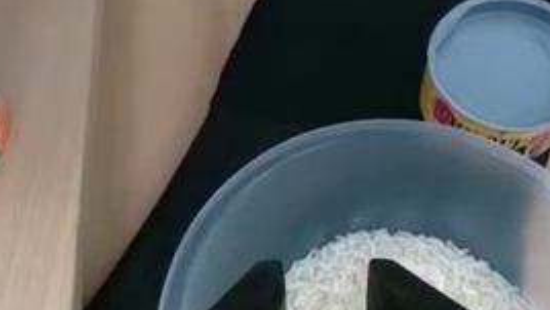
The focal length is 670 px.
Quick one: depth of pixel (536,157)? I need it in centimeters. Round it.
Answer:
28 centimeters
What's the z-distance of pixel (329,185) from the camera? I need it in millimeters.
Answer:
244 millimeters
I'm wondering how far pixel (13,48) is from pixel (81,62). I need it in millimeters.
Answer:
30 millimeters
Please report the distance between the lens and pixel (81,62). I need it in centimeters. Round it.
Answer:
27 centimeters
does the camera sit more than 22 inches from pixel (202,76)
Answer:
no
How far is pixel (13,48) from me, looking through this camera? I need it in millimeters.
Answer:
269 millimeters
